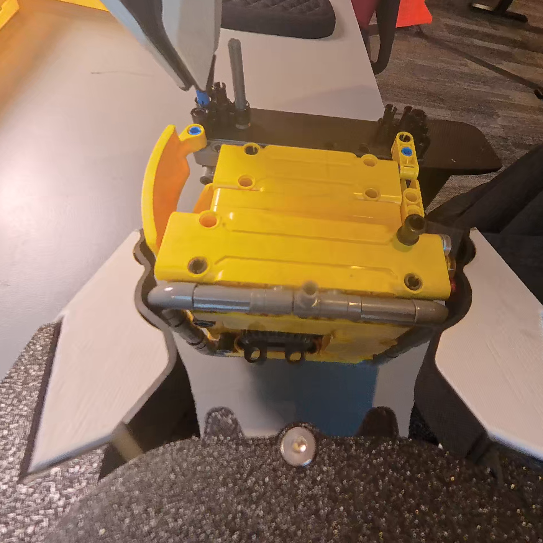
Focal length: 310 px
[request] Determine the distance from the spot at pixel 439,141 to the spot at pixel 345,204. Give it in millimeters.
[reply] 382 millimeters
[request] The spot at pixel 29,138 to the spot at pixel 220,146, how far in millimeters?
[reply] 192 millimeters
[request] the camera and the spot at pixel 345,204 more than 60 millimeters apart? Return a boolean.
[reply] True
[request] The spot at pixel 432,174 vs the spot at pixel 220,146, which is nearer the lens?
[reply] The spot at pixel 220,146
